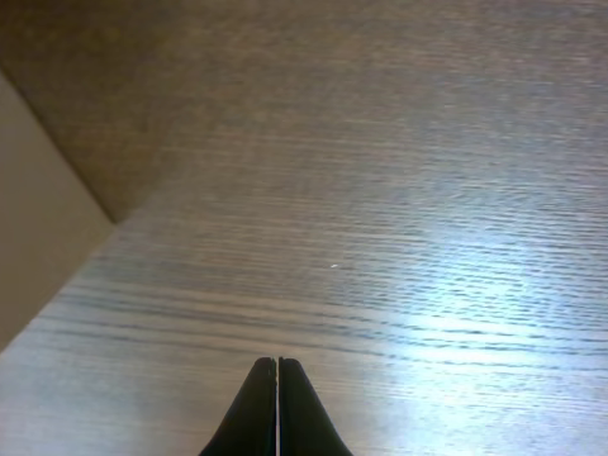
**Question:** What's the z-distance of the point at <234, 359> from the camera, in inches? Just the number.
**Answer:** 8.3

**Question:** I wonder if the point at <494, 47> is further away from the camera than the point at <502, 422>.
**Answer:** No.

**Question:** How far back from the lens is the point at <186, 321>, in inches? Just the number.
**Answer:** 7.9

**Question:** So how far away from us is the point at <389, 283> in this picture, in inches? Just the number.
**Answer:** 7.4

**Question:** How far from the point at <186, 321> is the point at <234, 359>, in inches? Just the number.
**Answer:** 1.3

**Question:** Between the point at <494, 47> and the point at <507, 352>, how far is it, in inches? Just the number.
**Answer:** 5.5

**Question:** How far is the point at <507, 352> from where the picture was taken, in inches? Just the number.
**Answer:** 8.0

